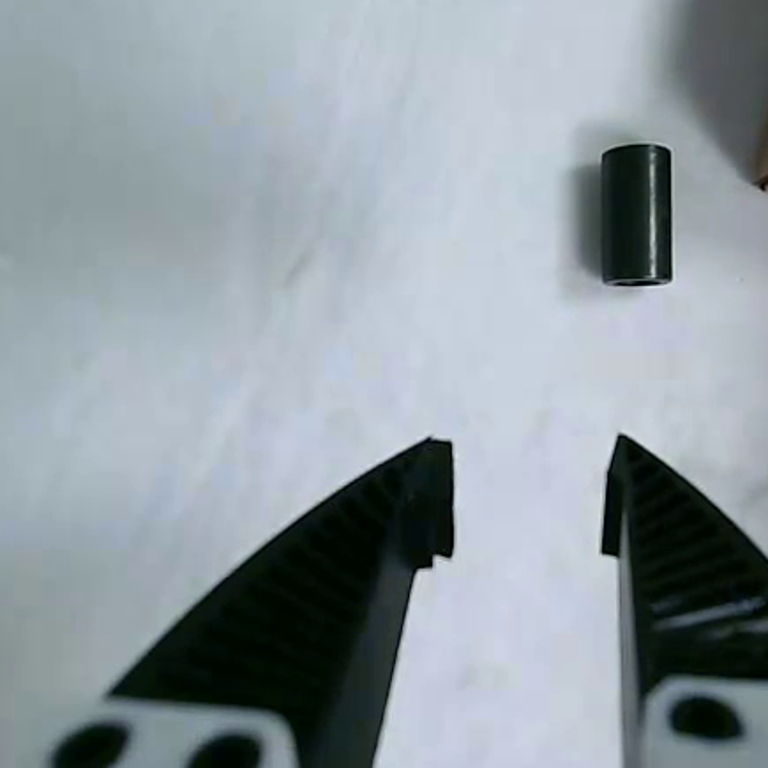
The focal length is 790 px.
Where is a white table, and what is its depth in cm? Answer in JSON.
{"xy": [195, 193], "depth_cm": 21.7}
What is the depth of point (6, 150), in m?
0.213
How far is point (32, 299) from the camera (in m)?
0.211
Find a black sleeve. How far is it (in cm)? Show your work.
Location: (638, 218)
Opposite edges: (636, 145), (636, 285)
Size in pixels = 285 - 145 = 140 px
True size ≈ 3.7 cm
Distance from the camera = focal length * true size / size in pixels = 790 * 3.7 / 140 = 20.9 cm
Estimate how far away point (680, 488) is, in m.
0.116
